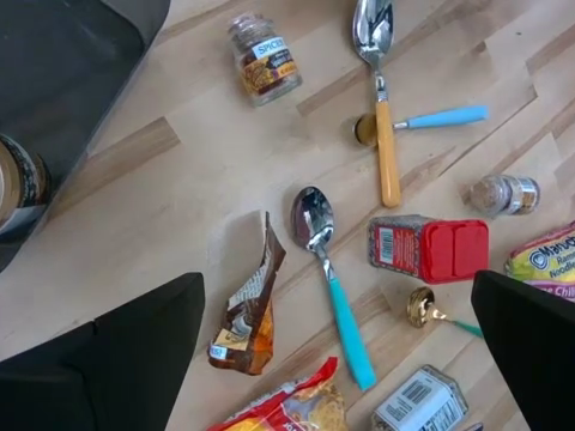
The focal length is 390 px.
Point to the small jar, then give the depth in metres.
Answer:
[266, 72], 0.275 metres

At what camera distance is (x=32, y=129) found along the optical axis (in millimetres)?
262

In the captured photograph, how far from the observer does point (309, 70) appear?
1.075 ft

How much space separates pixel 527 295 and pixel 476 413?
0.420m

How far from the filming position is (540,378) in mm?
78

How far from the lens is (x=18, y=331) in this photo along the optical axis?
267mm

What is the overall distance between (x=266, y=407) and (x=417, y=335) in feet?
0.556

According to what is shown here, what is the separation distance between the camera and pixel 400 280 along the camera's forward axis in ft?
1.218

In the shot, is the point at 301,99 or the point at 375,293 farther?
the point at 375,293

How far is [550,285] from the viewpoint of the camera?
388mm

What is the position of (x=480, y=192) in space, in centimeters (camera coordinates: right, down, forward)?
(19.4, -2.3, 38.0)

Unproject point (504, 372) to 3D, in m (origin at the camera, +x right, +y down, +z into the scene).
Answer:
(0.053, 0.038, 0.090)

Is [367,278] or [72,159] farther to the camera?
[367,278]

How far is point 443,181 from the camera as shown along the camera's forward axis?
1.258ft

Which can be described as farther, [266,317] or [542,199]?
[542,199]

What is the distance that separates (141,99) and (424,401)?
1.141 feet

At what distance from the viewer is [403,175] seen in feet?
1.202

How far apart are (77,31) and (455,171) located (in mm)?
345
